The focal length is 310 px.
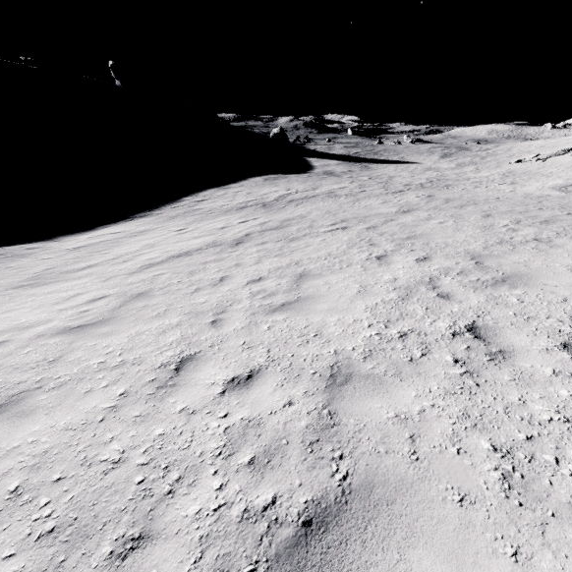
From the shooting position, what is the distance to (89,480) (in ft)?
9.12

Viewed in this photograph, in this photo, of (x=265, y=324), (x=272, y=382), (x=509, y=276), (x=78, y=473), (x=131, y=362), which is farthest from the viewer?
(x=509, y=276)

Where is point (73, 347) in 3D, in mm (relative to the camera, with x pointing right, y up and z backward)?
(-3628, -1039, -5279)

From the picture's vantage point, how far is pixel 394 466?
2653 millimetres

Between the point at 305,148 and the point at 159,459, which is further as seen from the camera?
the point at 305,148

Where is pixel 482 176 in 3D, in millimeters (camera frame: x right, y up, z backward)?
(15970, 8987, -25946)

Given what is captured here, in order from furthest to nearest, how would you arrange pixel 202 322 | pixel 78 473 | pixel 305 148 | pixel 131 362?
pixel 305 148, pixel 202 322, pixel 131 362, pixel 78 473

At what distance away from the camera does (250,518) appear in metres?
2.35

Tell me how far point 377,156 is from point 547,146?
2125 centimetres

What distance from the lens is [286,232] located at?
12.9m

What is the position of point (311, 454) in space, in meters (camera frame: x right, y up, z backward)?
(0.22, -1.49, -2.83)

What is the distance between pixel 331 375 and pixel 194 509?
6.55ft

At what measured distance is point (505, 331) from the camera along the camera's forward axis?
14.6ft

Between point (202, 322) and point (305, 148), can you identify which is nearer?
point (202, 322)

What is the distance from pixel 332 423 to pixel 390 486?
0.77 metres

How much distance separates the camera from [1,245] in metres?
15.5

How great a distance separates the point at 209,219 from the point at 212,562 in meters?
17.6

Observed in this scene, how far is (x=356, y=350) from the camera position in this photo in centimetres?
433

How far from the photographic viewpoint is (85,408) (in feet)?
12.2

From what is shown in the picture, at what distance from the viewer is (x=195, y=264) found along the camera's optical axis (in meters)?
10.2

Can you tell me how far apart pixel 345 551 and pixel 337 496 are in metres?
0.37

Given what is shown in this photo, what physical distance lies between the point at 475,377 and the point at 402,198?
51.2 ft

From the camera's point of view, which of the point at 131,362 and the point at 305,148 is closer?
the point at 131,362
